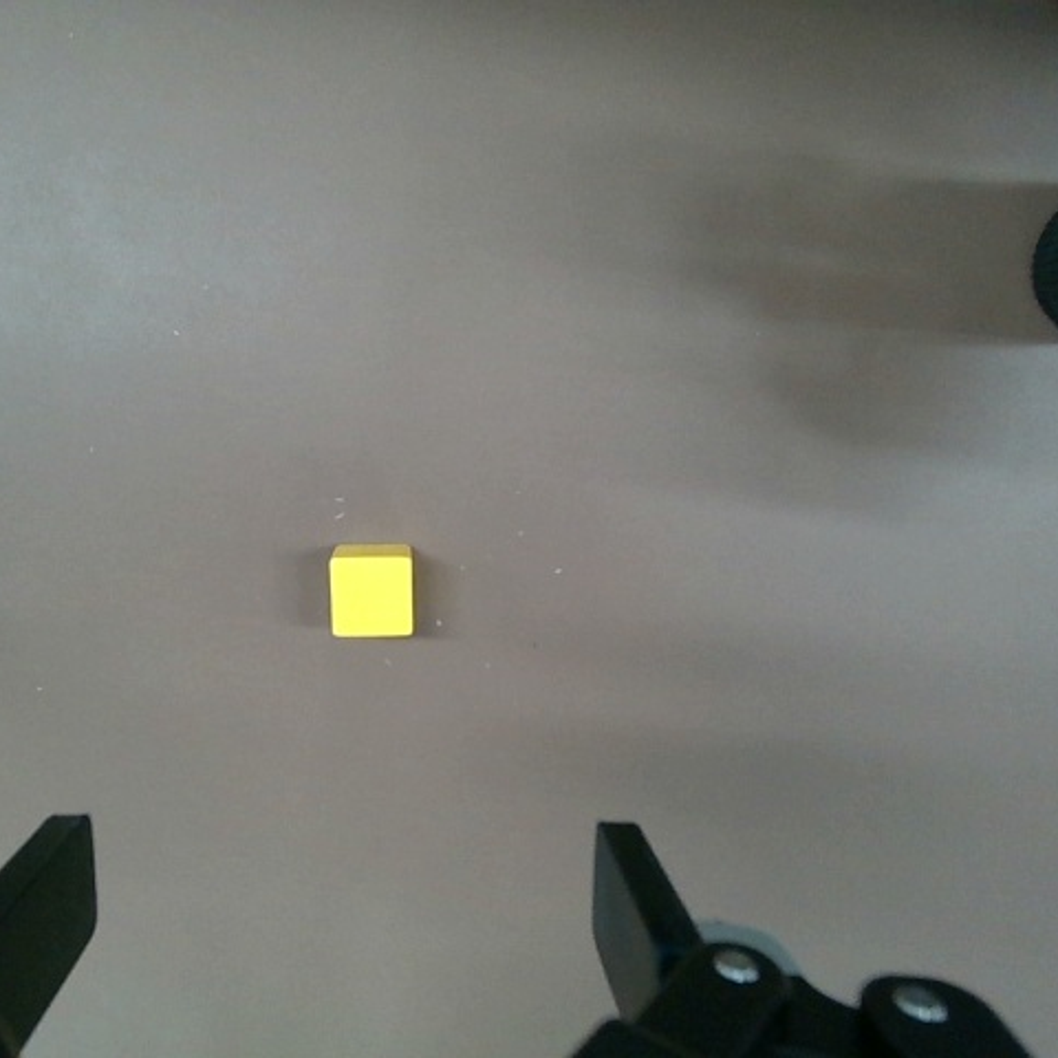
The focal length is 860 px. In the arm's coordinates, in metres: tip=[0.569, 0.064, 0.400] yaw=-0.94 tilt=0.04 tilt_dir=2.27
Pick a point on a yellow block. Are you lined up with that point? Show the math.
Yellow block: pixel (371, 574)
Going straight down, the gripper lands at: (408, 560)
Gap right in the picture ≈ -0.022 m
Gap up in the picture ≈ -0.008 m
Picture right, in the arm's axes = (cos(yaw), sin(yaw)) = (cos(-0.94), sin(-0.94)) = (0.590, -0.808)
Picture up, in the arm's axes = (-sin(yaw), cos(yaw)) = (0.808, 0.590)
Move = gap right × picture right + gap up × picture up = -0.022 × (0.590, -0.808) + (-0.008) × (0.808, 0.590) = (-0.019, 0.013) m
New position = tip + move = (0.569, 0.064) + (-0.019, 0.013) = (0.550, 0.077) m
Distance to move = √((-0.019)² + 0.013²) = 0.023 m
Lined up (within 0.02 m)? 0.023 ≥ 0.02, so no
